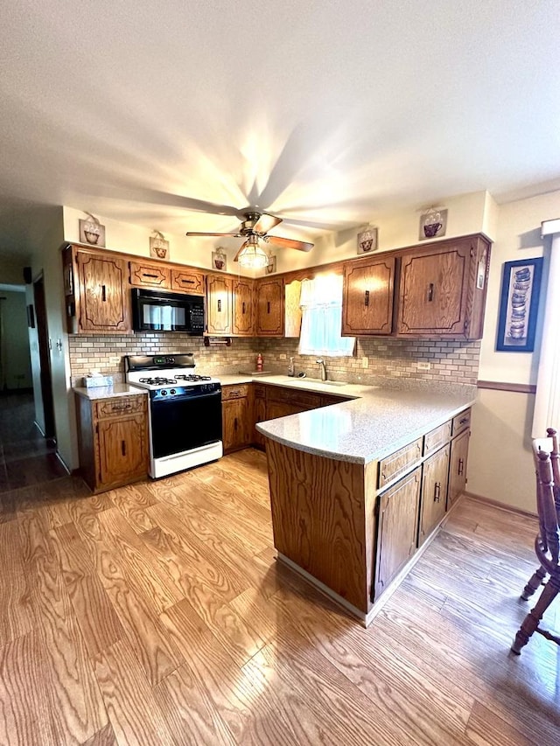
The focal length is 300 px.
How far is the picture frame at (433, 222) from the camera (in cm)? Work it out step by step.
Edge pixels: (433, 208), (433, 239)
Physical span ~ 25.4 cm
Span in pixels = 239 - 208 = 31 px
Depth = focal length * physical span / span in pixels = 300 * 25.4 / 31 = 245.8 cm
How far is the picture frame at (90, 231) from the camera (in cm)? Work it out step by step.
Edge pixels: (92, 220), (92, 245)
Physical span ~ 24.1 cm
Span in pixels = 245 - 220 = 25 px
Depth = focal length * physical span / span in pixels = 300 * 24.1 / 25 = 289.2 cm
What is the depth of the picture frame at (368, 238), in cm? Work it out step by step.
Edge pixels: (368, 226), (368, 253)
Physical span ~ 26.6 cm
Span in pixels = 253 - 226 = 27 px
Depth = focal length * physical span / span in pixels = 300 * 26.6 / 27 = 295.6 cm
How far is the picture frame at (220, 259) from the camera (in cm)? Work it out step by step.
Edge pixels: (219, 247), (219, 270)
Physical span ~ 29.2 cm
Span in pixels = 270 - 247 = 23 px
Depth = focal length * physical span / span in pixels = 300 * 29.2 / 23 = 380.9 cm
